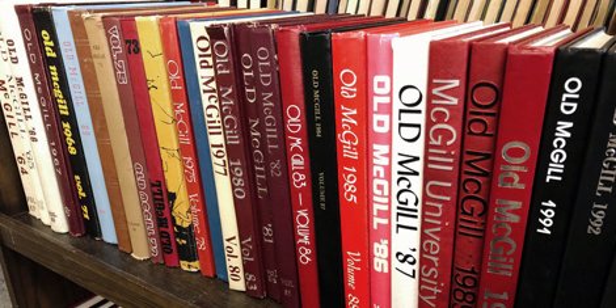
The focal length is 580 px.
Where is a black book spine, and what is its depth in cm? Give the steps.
Pixel: (67, 117)
Endpoints: (41, 7), (96, 237)
Size in the image = √((96 − 41)² + (237 − 7)²) = 236 px
Actual size ≈ 31.0 cm
Depth = focal length × actual size ÷ size in the image = 580 × 31.0 ÷ 236 = 76.2 cm
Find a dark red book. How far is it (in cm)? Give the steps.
Pixel: (236, 151)
Endpoints: (220, 25), (257, 295)
Size in the image = √((257 − 220)² + (295 − 25)²) = 273 px
Actual size ≈ 29.8 cm
Depth = focal length × actual size ÷ size in the image = 580 × 29.8 ÷ 273 = 63.3 cm
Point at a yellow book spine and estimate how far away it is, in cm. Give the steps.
Pixel: (219, 154)
Endpoints: (198, 22), (240, 290)
Size in the image = √((240 − 198)² + (290 − 22)²) = 271 px
Actual size ≈ 30.6 cm
Depth = focal length × actual size ÷ size in the image = 580 × 30.6 ÷ 271 = 65.5 cm
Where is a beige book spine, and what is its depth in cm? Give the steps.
Pixel: (117, 135)
Endpoints: (91, 15), (143, 258)
Size in the image = √((143 − 91)² + (258 − 15)²) = 249 px
Actual size ≈ 31.1 cm
Depth = focal length × actual size ÷ size in the image = 580 × 31.1 ÷ 249 = 72.4 cm
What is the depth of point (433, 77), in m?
0.505
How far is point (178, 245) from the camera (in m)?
0.747
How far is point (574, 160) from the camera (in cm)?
48.0
